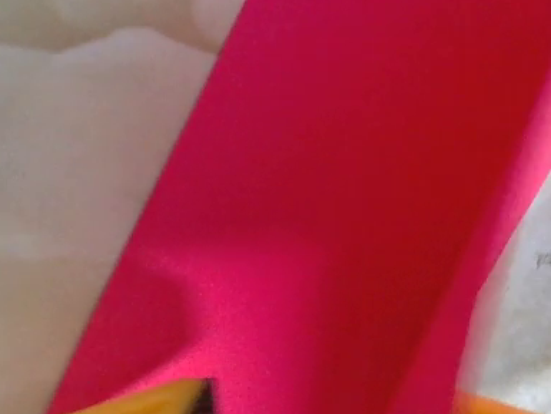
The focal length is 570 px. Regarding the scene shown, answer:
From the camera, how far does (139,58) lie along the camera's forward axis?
79 mm

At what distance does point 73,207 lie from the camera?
82 mm

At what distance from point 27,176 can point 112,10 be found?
2.5 centimetres

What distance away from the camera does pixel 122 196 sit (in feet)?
0.282

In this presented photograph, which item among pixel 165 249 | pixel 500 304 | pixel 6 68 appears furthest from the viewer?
pixel 500 304

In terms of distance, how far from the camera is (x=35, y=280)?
0.275ft

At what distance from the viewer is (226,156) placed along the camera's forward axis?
89mm

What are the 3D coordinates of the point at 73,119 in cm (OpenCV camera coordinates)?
(-2.7, -1.2, 7.7)

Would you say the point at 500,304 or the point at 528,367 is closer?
the point at 500,304

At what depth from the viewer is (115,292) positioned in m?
0.091

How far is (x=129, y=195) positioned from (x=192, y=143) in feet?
0.040

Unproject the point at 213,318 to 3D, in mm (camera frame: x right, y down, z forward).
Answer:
(-10, 19, 95)

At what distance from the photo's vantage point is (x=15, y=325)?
8.5 cm

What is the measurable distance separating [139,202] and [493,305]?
0.409ft

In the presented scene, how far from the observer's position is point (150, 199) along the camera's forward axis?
0.089 meters

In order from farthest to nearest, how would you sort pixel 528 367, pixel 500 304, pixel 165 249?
pixel 528 367 → pixel 500 304 → pixel 165 249

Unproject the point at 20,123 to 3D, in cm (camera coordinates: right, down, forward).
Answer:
(-3.3, -1.1, 7.4)

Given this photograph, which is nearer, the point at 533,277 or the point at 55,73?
the point at 55,73

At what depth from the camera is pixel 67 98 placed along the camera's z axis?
76 mm

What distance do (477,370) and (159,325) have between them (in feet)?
0.422

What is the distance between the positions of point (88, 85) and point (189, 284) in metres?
0.035

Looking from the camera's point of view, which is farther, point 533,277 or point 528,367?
point 528,367

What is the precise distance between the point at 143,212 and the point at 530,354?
172mm
